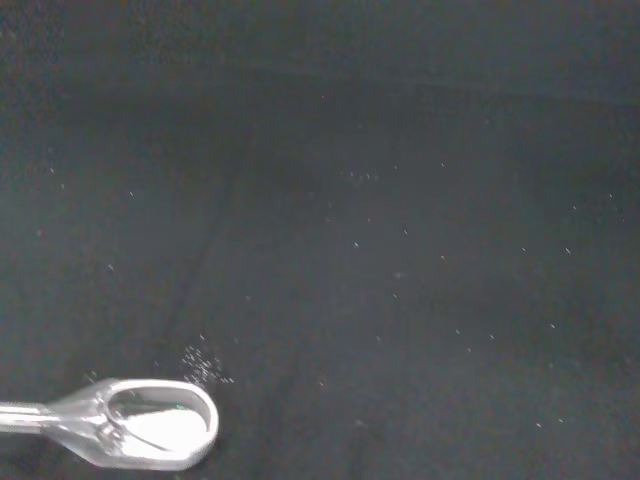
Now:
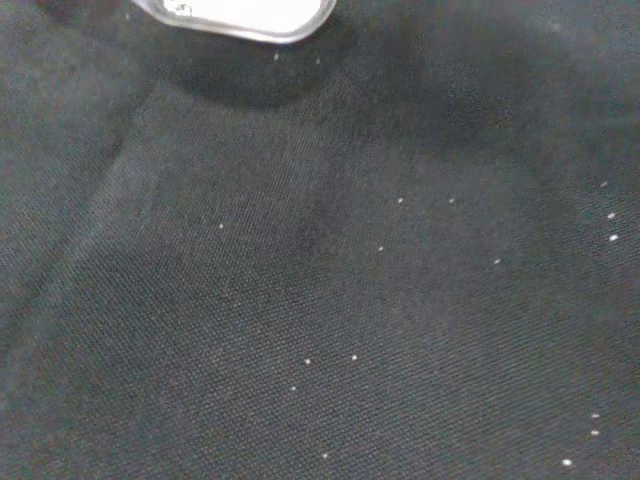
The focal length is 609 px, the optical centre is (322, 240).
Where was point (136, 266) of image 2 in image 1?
out of view
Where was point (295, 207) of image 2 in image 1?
out of view
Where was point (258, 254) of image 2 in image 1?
out of view
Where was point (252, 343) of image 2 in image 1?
out of view
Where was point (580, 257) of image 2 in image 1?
out of view
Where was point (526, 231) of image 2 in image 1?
out of view
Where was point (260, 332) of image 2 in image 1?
out of view
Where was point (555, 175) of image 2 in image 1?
out of view
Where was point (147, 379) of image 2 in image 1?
out of view
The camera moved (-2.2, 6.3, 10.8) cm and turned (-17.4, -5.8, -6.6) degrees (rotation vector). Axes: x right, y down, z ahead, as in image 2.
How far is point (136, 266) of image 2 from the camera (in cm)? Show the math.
In image 1: out of view, so can't triangulate
Estimated depth: about 13.9 cm
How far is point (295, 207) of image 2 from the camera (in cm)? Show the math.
In image 1: out of view, so can't triangulate
Estimated depth: about 14.9 cm
